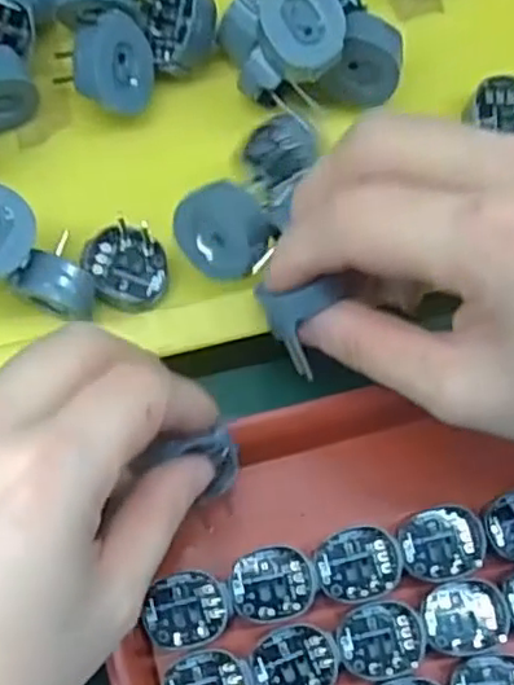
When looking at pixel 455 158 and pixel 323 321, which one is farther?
pixel 323 321

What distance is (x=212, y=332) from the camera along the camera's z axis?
0.252 metres

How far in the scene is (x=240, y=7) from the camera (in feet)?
0.941

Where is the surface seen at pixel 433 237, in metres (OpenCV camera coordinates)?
(0.040, -0.022, 0.183)

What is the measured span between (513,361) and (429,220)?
40mm

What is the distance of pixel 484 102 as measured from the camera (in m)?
0.307

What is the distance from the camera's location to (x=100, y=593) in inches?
6.90

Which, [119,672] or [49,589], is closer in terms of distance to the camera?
[49,589]

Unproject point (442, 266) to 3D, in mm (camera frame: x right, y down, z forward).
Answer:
(42, -16, 183)

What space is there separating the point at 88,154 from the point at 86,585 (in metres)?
0.175

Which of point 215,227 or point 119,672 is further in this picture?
point 215,227

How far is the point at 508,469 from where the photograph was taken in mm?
262

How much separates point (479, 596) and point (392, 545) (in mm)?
34

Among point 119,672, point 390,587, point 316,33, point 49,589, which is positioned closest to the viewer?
point 49,589

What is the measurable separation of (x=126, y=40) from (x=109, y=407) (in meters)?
0.156

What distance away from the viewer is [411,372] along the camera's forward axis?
21.1 cm

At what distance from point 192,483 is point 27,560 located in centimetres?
6.7

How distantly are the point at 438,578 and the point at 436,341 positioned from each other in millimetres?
88

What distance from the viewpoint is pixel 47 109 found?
0.299 m

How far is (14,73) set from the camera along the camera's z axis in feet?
0.920

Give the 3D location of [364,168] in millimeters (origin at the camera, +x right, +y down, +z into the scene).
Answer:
(26, -40, 202)

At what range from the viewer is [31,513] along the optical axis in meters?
0.158

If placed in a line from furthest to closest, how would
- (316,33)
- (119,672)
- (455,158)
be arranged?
(316,33), (119,672), (455,158)
